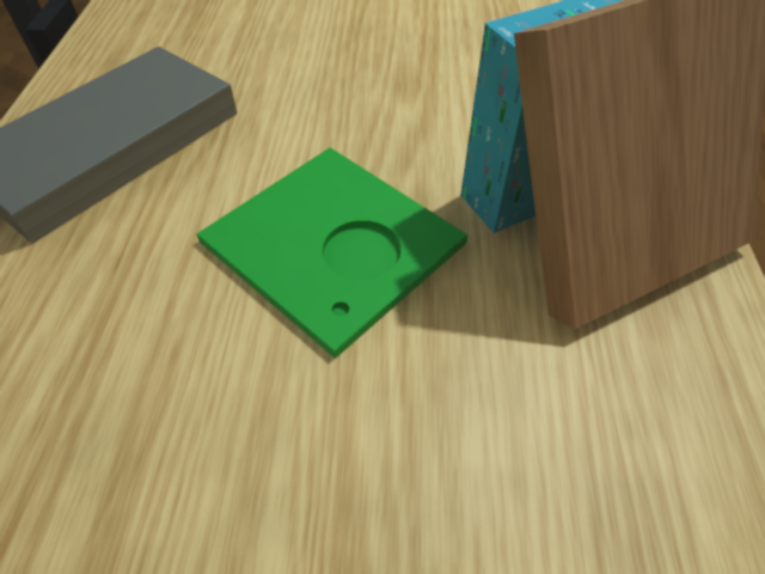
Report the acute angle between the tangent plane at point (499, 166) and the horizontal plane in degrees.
90

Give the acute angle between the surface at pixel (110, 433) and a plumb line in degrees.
90

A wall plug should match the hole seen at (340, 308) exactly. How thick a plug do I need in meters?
0.010

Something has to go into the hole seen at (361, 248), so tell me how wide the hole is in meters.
0.048

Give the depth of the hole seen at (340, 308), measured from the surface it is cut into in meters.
0.004

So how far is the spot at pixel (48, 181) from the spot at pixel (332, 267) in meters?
0.189

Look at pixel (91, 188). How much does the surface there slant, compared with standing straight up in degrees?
0

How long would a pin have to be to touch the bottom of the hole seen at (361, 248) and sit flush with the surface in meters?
0.006

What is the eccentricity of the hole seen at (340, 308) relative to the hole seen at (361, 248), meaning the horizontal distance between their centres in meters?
0.046

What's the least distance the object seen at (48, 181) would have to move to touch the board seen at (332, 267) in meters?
0.082

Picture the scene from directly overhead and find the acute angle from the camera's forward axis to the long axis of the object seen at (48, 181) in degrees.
39

